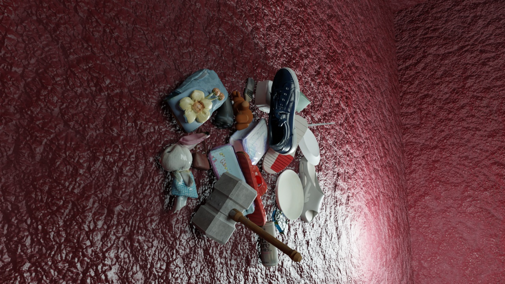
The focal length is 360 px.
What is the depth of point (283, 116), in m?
1.107
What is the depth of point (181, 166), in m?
0.837
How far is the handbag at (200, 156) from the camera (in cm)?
99.5
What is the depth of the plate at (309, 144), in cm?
149.3
